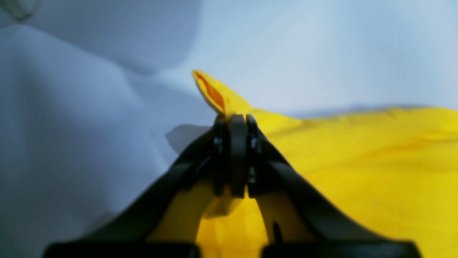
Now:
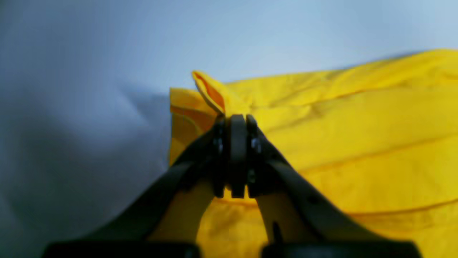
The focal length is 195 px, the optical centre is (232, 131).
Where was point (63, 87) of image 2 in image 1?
out of view
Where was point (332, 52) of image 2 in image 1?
hidden
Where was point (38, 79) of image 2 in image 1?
out of view
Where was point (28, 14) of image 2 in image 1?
out of view
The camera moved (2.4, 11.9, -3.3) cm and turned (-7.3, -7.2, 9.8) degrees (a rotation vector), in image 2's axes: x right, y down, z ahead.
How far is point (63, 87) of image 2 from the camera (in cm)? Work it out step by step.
In image 1: out of view, so can't triangulate
Estimated depth ≈ 22.1 cm
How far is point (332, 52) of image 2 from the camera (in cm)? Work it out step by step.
In image 1: hidden, so can't triangulate
Estimated depth ≈ 20.1 cm
